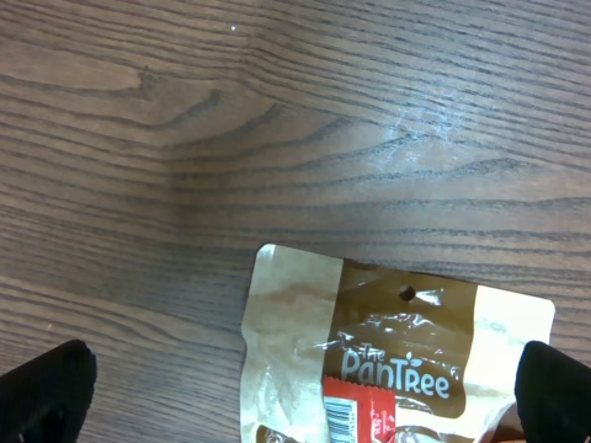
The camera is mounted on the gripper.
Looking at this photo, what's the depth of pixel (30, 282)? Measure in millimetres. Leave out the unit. 217
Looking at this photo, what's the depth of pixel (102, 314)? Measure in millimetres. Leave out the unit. 219
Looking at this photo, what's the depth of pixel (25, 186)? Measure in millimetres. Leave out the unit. 206
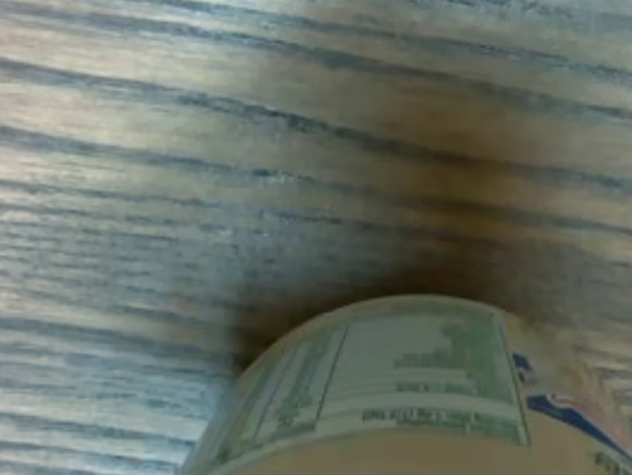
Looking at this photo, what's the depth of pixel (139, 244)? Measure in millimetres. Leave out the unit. 121
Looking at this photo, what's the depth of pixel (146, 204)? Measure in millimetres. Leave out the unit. 119
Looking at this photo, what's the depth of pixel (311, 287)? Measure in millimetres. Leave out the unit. 118
